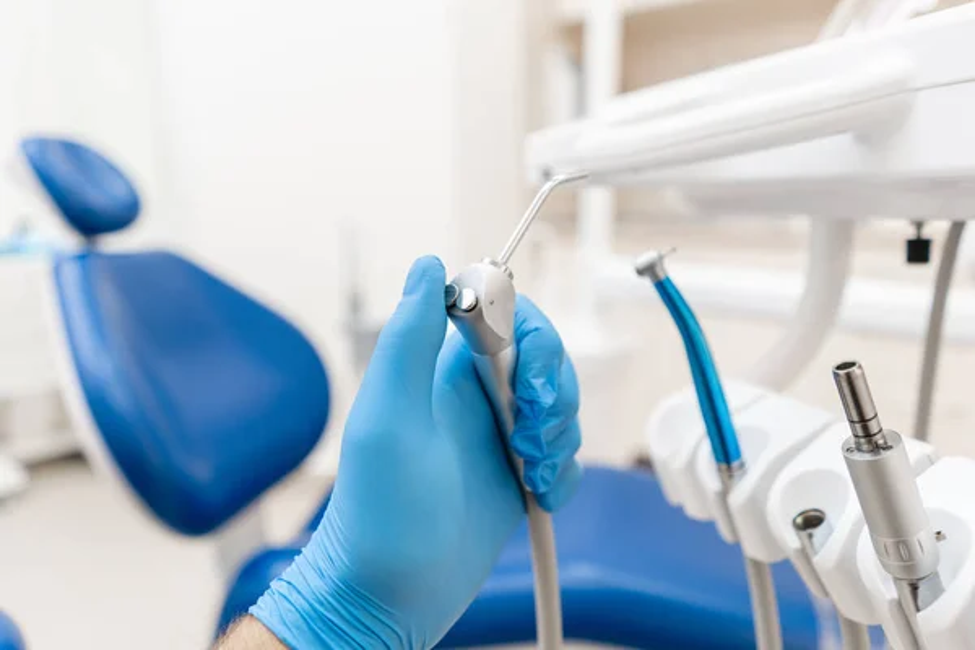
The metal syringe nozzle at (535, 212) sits 0.70 m from the camera.
